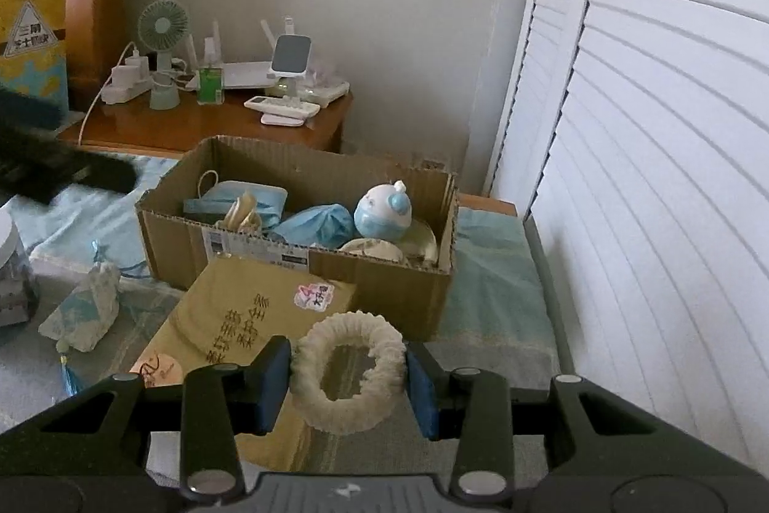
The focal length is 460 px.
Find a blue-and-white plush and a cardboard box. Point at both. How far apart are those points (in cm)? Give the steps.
Blue-and-white plush: at (382, 214), depth ≈ 35.6 cm
Cardboard box: at (406, 294), depth ≈ 28.8 cm
Difference in the image plane ≈ 5.6 cm
Depth difference = 35.6 − 28.8 = 6.8 cm
Total distance = √(difference in the image plane² + depth difference²) = √(5.6² + 6.8²) = 8.8 cm
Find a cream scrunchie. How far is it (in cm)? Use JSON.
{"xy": [341, 417], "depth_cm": 12.1}
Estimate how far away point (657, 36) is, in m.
0.24
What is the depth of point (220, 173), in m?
0.42
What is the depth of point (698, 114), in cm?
19.2
